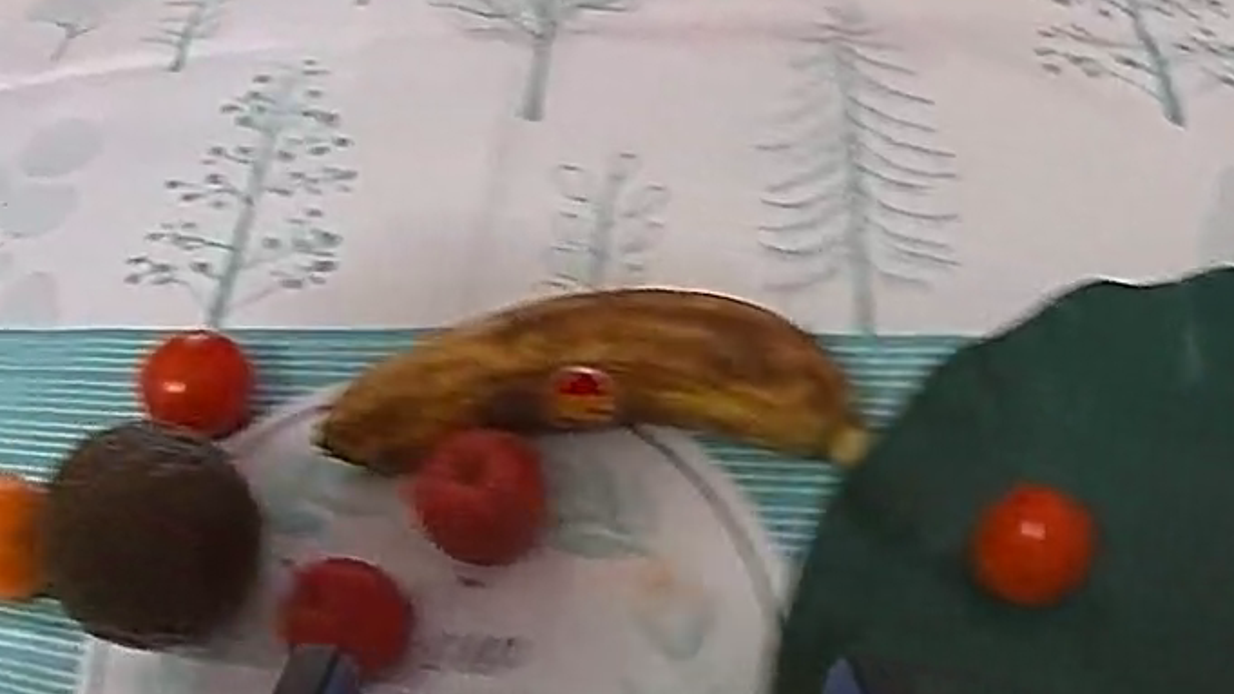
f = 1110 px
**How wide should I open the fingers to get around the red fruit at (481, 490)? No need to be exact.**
35 millimeters

